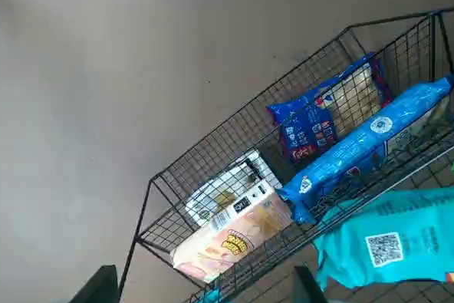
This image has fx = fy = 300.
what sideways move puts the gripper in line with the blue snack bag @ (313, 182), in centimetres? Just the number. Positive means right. 11.1
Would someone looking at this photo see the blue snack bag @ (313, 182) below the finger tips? No
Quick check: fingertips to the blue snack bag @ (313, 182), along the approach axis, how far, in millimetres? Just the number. 187
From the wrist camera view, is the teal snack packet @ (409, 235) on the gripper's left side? No
